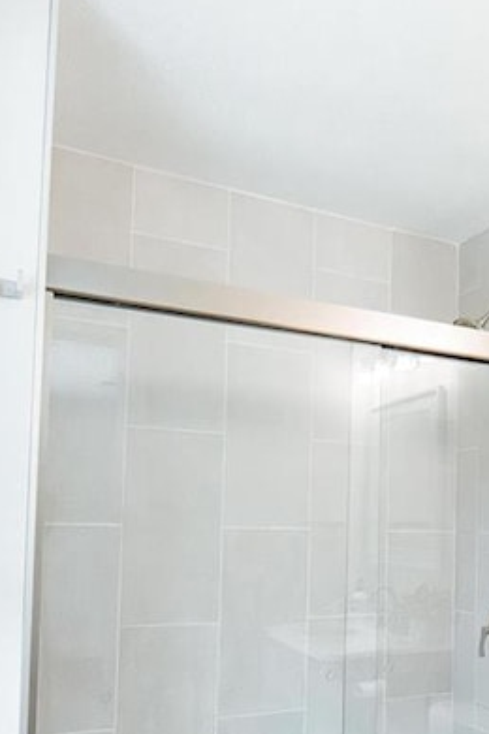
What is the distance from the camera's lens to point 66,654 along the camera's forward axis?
81.9 inches

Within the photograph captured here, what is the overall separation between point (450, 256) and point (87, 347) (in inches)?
63.1

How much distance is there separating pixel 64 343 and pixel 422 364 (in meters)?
0.95

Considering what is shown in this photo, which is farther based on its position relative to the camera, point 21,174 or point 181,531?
point 181,531

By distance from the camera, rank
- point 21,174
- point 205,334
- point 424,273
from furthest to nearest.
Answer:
point 424,273 > point 205,334 > point 21,174

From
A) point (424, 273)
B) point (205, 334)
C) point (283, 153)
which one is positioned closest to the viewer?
point (205, 334)

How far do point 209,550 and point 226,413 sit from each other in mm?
426

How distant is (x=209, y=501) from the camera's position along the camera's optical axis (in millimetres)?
2320

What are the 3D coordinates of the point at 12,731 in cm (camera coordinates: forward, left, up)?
(142, 43, -69)

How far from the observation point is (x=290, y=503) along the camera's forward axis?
91.1 inches

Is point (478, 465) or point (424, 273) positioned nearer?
point (478, 465)

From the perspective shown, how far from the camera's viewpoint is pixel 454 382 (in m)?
2.16

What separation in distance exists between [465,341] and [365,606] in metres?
0.82

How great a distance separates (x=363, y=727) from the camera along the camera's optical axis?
204 cm

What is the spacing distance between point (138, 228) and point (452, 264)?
46.7 inches

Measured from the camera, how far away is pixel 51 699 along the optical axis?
2.04m

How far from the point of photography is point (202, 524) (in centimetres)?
230

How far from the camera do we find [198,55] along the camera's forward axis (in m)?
2.00

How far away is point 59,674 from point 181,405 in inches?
31.9

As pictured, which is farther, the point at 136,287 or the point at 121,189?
the point at 121,189

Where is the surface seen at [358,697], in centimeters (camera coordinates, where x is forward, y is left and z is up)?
(206, -33, -97)

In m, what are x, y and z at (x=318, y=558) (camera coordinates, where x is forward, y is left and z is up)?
(2.23, -0.23, -0.59)

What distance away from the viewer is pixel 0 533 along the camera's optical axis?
148 cm
